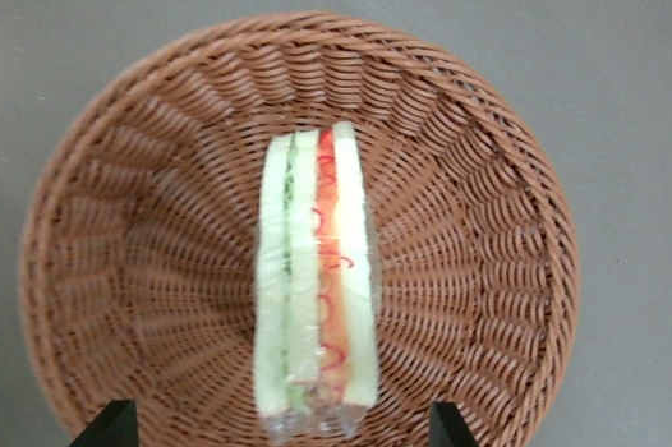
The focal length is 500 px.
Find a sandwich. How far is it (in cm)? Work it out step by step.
Pixel: (311, 281)
Opposite edges: (255, 282), (377, 283)
Span in the image = sqrt((377 - 255)^2 + (283 - 282)^2) = 122 px
Real span: about 5.2 cm
Distance = focal length * real span / span in the image = 500 * 5.2 / 122 = 21.3 cm
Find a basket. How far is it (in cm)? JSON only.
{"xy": [141, 166], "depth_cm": 27.7}
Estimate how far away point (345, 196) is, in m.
0.231
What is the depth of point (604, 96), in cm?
29.9
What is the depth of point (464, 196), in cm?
29.2
